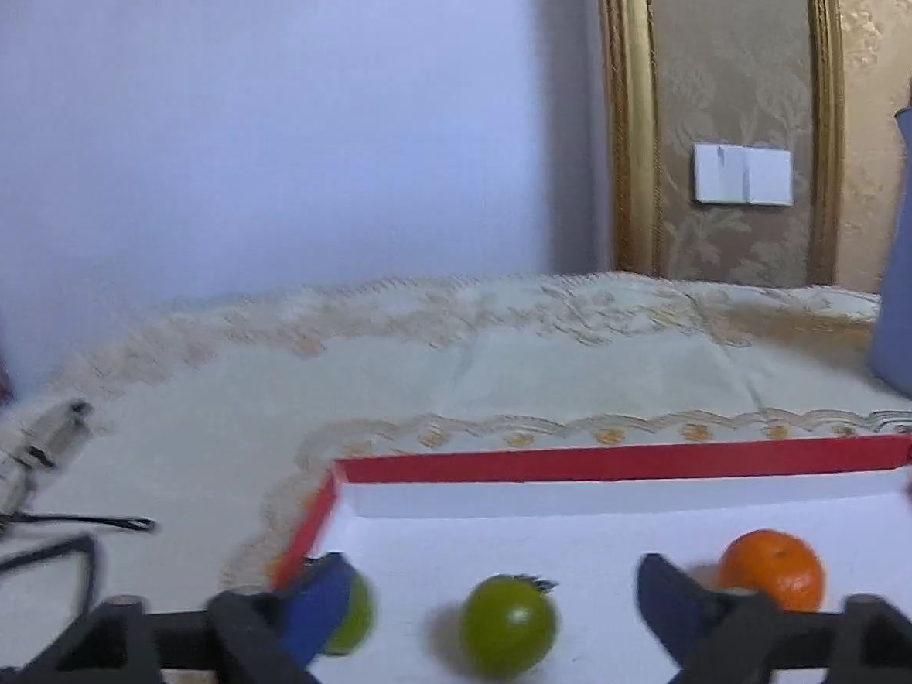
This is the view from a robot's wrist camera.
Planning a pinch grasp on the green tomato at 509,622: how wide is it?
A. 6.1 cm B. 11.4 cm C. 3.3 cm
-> C.
